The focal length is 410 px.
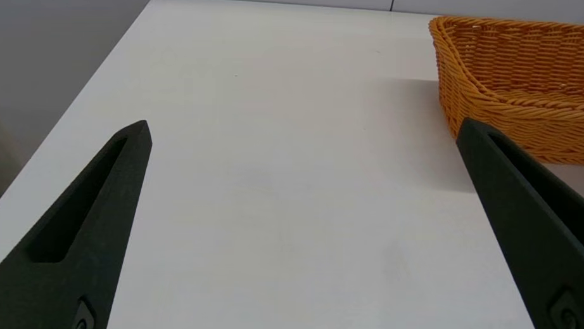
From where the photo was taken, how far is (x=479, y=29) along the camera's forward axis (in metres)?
0.50

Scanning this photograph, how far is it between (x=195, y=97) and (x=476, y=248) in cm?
33.0

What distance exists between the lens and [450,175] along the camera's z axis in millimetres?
413

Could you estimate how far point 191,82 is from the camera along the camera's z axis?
19.46 inches

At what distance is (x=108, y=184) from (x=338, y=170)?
32.5cm

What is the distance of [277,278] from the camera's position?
1.016 ft

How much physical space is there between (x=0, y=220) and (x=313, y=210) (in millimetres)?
255

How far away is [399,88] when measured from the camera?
1.727ft

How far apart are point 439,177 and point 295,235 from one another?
166mm

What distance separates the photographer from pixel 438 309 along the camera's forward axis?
0.30 metres

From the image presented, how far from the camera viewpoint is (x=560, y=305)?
0.08 metres

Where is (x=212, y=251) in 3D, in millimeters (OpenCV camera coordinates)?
(-63, 68, 322)

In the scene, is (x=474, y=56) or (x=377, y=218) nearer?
(x=377, y=218)

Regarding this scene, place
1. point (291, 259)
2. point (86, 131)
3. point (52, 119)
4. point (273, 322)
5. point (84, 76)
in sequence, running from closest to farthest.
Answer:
point (273, 322), point (291, 259), point (86, 131), point (84, 76), point (52, 119)

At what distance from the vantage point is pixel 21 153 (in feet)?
3.11

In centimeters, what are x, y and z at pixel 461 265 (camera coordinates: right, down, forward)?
(13.6, 8.1, 33.4)

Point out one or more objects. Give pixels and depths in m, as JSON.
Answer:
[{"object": "orange-tan basket", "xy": [559, 87], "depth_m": 0.533}]

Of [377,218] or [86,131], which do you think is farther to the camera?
[86,131]
